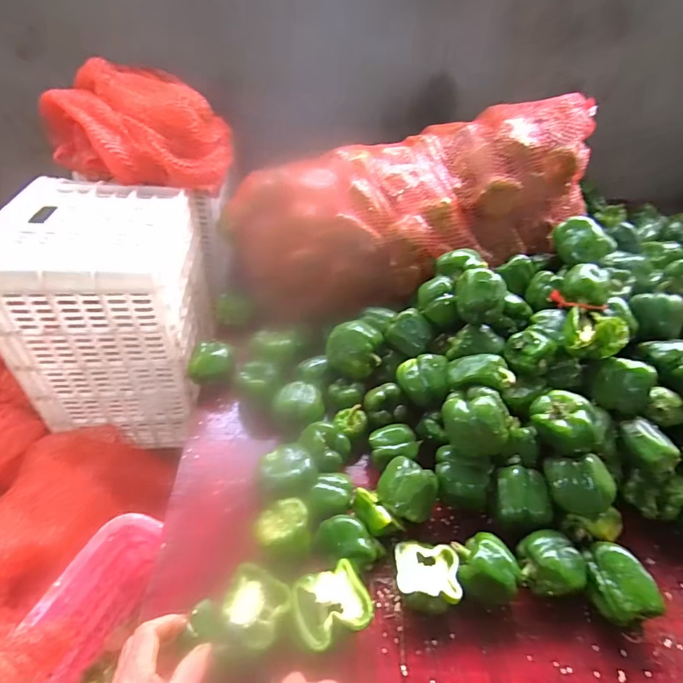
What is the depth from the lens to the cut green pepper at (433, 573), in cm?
53.0
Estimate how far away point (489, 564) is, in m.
0.499
